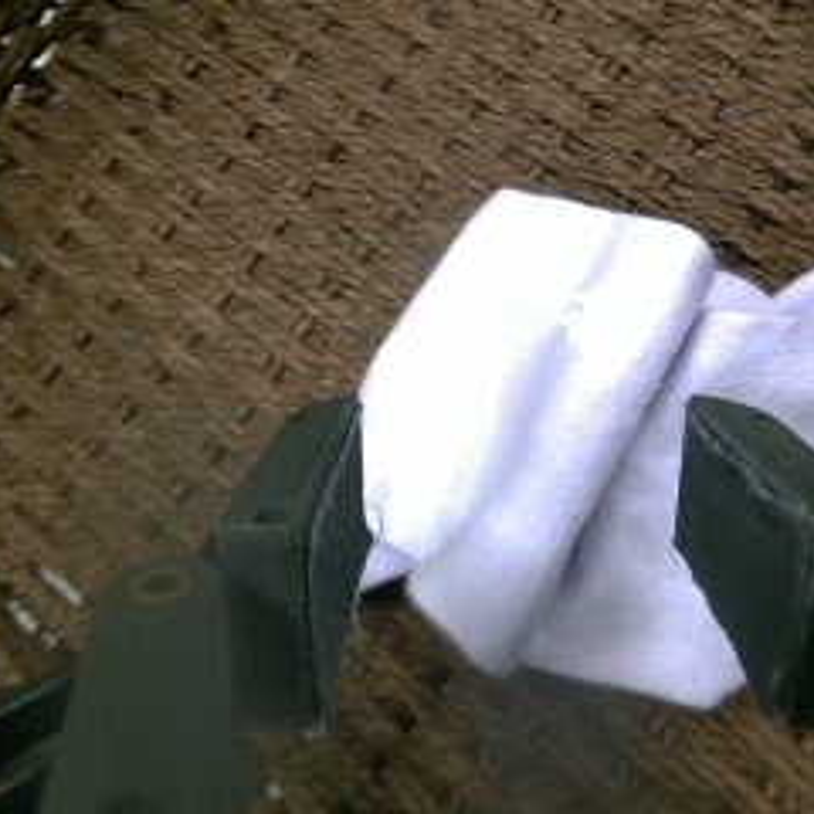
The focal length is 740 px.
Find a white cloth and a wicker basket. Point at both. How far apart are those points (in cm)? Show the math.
White cloth: pixel (524, 401), depth ≈ 14.5 cm
Wicker basket: pixel (178, 178), depth ≈ 20.1 cm
Offset in the image plane ≈ 10.9 cm
Depth offset = 20.1 − 14.5 = 5.6 cm
Straight-line distance = √(offset in the image plane² + depth offset²) = √(10.9² + 5.6²) = 12.3 cm
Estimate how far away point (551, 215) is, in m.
0.15
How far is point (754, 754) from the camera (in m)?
0.15
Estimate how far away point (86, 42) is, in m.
0.21
